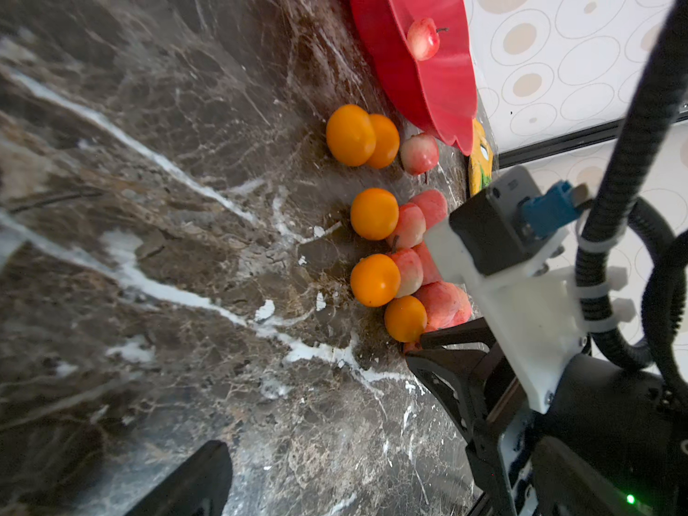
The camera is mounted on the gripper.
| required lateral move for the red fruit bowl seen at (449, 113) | Right |
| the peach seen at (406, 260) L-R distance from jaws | Right: 2.0 centimeters |
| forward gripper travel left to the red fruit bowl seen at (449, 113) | 32.4 centimeters |
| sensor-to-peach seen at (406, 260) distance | 22.2 centimeters |
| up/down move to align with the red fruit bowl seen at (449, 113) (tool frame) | Up: 8.5 centimeters |
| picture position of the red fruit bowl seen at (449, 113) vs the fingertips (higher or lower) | Higher |
